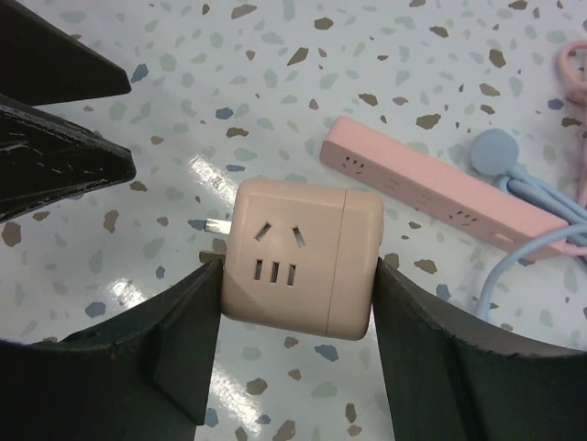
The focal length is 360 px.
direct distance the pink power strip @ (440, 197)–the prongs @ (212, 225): 0.184m
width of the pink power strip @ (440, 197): 0.044m
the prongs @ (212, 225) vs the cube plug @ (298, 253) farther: the prongs
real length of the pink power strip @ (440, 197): 0.174m
